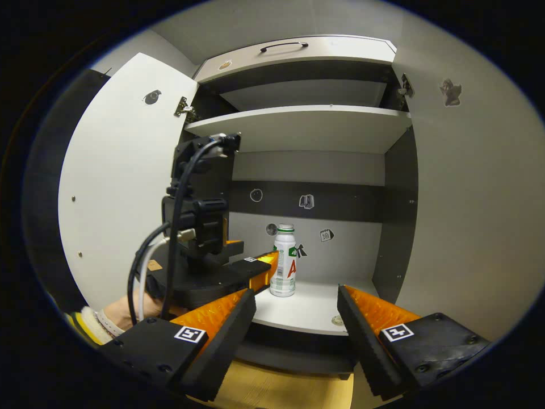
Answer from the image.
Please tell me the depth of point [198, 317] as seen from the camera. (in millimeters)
88 mm
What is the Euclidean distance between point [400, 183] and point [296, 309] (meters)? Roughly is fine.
0.38 m
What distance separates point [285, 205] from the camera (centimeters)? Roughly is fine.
54 cm
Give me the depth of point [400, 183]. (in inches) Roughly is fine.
12 in
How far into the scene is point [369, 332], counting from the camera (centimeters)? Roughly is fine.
6 cm
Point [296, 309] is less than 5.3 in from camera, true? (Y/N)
N
